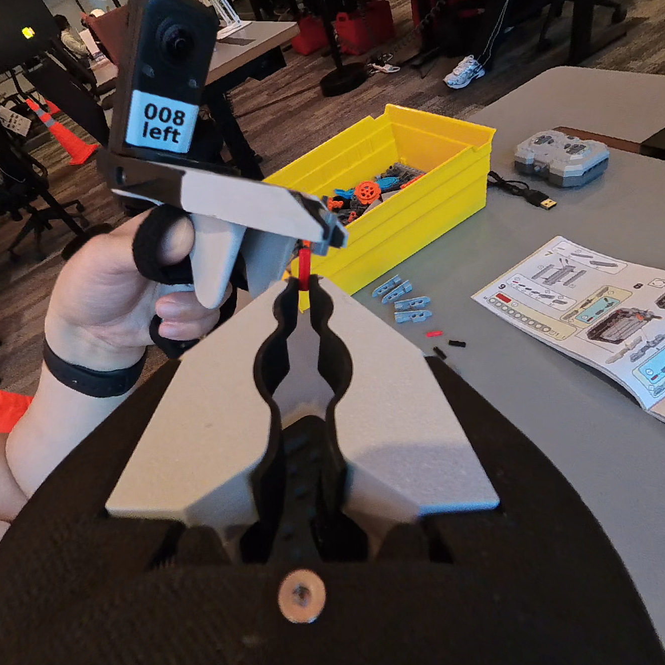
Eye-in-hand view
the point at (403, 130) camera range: 596 mm
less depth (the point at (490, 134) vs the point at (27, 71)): the point at (490, 134)
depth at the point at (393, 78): 2831 mm
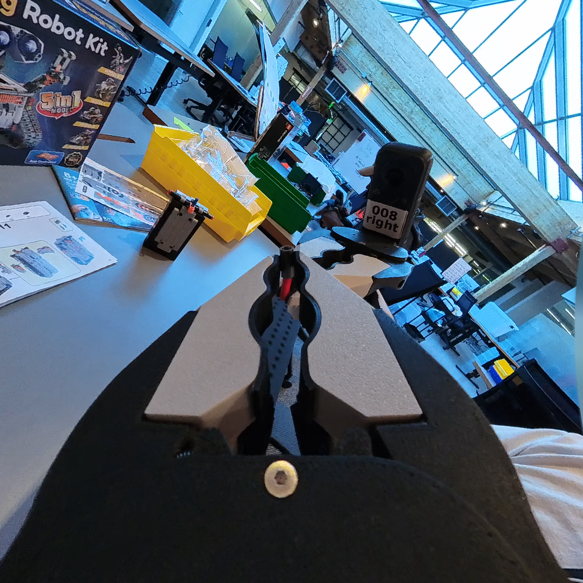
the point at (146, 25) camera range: 1853 mm
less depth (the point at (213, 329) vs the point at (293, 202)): the point at (213, 329)
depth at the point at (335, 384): 72 mm
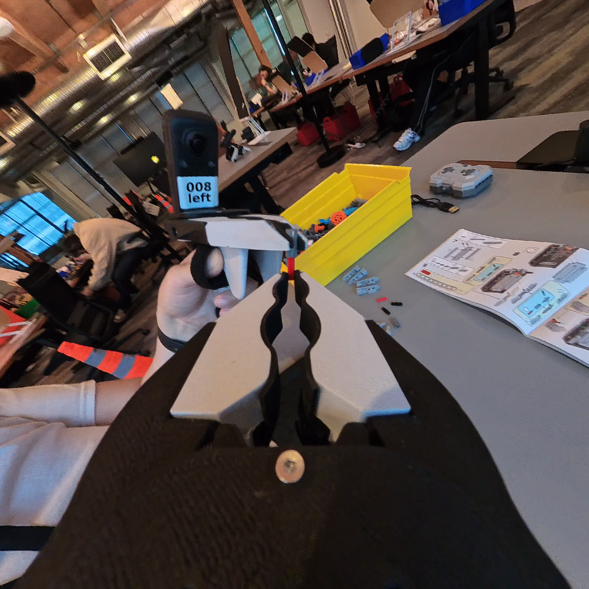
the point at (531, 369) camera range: 254 mm
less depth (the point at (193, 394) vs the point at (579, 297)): the point at (193, 394)
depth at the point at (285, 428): 323 mm
